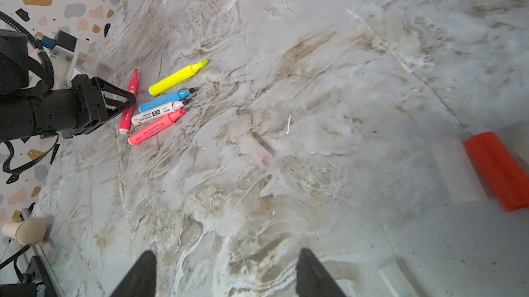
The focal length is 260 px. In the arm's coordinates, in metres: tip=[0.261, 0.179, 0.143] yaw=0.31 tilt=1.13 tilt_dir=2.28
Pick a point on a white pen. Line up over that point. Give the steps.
White pen: at (153, 114)
Where the gripper would land: (344, 271)
Error right in the picture ≈ -0.230 m
Error up in the picture ≈ 0.189 m
Picture right, in the arm's axes = (cos(yaw), sin(yaw)) = (cos(0.31), sin(0.31)) = (0.952, 0.305)
Picture up, in the arm's axes = (-sin(yaw), cos(yaw)) = (-0.305, 0.952)
Move = error right · picture right + error up · picture up = -0.230 · (0.952, 0.305) + 0.189 · (-0.305, 0.952) = (-0.277, 0.110) m
New position = tip + move = (0.261, 0.179) + (-0.277, 0.110) = (-0.016, 0.289) m
Length of the move = √((-0.277)² + 0.110²) = 0.298 m
Lined up already (within 0.02 m)? 0.298 ≥ 0.02, so no
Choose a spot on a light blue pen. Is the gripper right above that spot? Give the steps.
Light blue pen: at (181, 94)
Where the gripper would land: (344, 271)
Error right in the picture ≈ -0.172 m
Error up in the picture ≈ 0.199 m
Picture right, in the arm's axes = (cos(yaw), sin(yaw)) = (cos(0.31), sin(0.31)) = (0.952, 0.305)
Picture up, in the arm's axes = (-sin(yaw), cos(yaw)) = (-0.305, 0.952)
Move = error right · picture right + error up · picture up = -0.172 · (0.952, 0.305) + 0.199 · (-0.305, 0.952) = (-0.224, 0.137) m
New position = tip + move = (0.261, 0.179) + (-0.224, 0.137) = (0.037, 0.316) m
Length of the move = √((-0.224)² + 0.137²) = 0.263 m
Lined up (within 0.02 m)? 0.263 ≥ 0.02, so no
